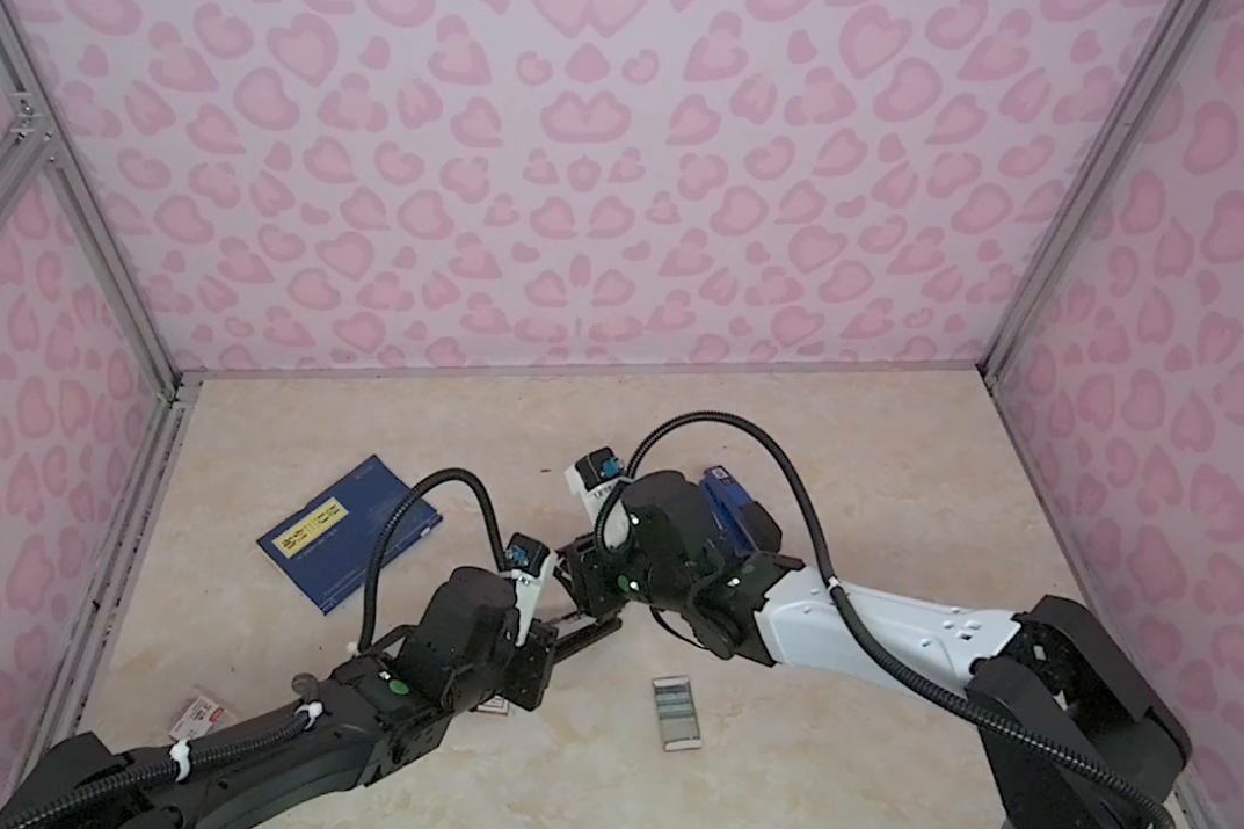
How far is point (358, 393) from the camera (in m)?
1.22
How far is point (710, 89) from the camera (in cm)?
95.8
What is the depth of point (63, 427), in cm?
102.1
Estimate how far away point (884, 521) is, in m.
1.07
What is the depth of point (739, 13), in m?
0.90
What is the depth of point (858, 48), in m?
0.93
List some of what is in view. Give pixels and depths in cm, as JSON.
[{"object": "silver staple tray", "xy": [675, 705], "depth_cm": 91.5}]
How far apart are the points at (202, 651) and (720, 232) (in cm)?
79.5
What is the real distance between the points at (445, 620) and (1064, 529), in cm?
88.3
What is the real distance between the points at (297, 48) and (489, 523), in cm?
56.0
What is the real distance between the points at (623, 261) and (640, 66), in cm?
25.5
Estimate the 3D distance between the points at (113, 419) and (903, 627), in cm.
99.2
